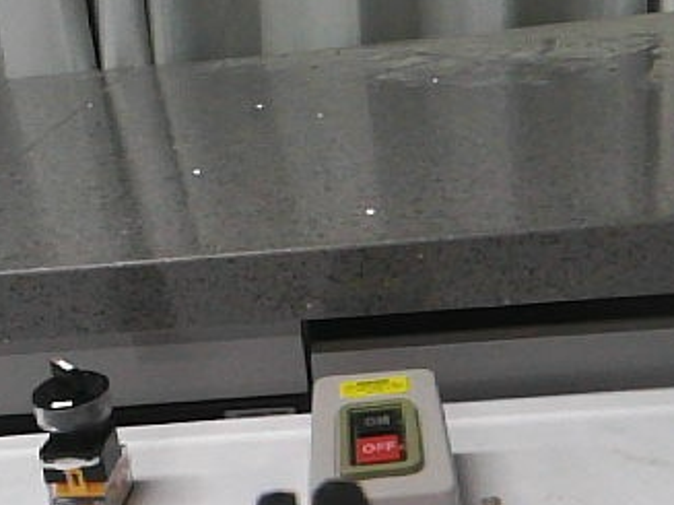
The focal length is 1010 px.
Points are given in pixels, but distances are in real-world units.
What's the distance between the point at (153, 501) and the point at (200, 48)?
about 72.5 cm
Say the depth of the point at (413, 13).
about 113.8 cm
Judging from the image, how far is the point at (256, 419) from the point at (304, 13)?
about 66.8 cm
I wonder if the point at (200, 48) is further away from the camera than the point at (128, 306).
yes
Roughly how far is the point at (128, 306) from the point at (578, 17) in the actual scene?
about 73.7 cm
Check whether the point at (578, 17) lies at a greater depth than the point at (153, 501).
yes
